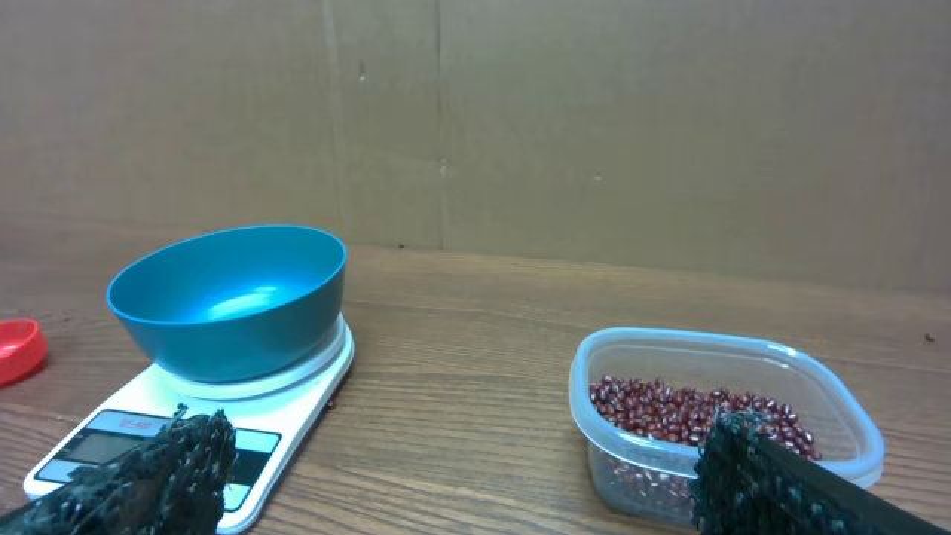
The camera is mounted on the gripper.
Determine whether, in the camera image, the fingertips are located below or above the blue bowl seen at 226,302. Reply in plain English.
The fingertips appear below the blue bowl seen at 226,302 in the camera image.
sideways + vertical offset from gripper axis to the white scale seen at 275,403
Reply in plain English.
It's 0.14 m to the left and 0.16 m down.
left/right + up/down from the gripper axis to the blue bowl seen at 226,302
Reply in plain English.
Aligning the claw with the blue bowl seen at 226,302 in the gripper's own frame takes 0.22 m to the left and 0.14 m down.
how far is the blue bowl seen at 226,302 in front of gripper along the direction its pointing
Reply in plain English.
0.30 m forward.
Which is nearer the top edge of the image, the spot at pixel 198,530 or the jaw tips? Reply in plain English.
The jaw tips are nearer the top of the image than the spot at pixel 198,530.
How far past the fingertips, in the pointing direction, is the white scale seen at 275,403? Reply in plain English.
0.20 m more.
